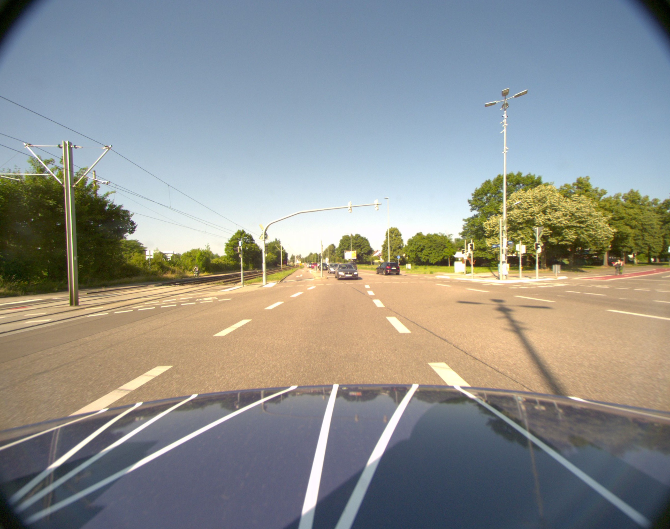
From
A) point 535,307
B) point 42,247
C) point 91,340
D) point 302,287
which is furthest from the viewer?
point 42,247

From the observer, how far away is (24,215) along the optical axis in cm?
1614

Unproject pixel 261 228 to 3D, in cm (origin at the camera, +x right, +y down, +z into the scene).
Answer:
(-587, -304, 1843)

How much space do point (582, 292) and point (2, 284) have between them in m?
34.1

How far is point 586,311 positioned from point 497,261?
54325 mm

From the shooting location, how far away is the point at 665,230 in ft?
143

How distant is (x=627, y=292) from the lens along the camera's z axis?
11875mm

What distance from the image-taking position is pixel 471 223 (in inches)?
2071

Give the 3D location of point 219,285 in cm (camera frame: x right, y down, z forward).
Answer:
(-1026, 163, 2071)

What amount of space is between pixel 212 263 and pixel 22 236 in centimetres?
2954

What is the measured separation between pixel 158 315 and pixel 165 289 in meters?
11.5

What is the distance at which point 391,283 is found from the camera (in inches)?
697

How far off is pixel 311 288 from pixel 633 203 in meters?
65.4

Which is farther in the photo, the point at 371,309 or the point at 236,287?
the point at 236,287

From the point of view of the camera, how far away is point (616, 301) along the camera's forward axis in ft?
30.6

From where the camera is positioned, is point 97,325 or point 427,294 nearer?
point 97,325

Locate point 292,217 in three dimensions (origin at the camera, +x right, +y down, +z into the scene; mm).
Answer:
(-3418, -3938, 18563)

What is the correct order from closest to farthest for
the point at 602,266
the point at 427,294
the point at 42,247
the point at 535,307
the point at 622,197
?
the point at 535,307, the point at 427,294, the point at 42,247, the point at 602,266, the point at 622,197

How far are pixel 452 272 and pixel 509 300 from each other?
27635 mm

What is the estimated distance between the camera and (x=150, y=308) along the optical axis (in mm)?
9962

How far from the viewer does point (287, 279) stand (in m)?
24.8

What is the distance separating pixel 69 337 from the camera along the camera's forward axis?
607 cm

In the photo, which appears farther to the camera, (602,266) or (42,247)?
(602,266)
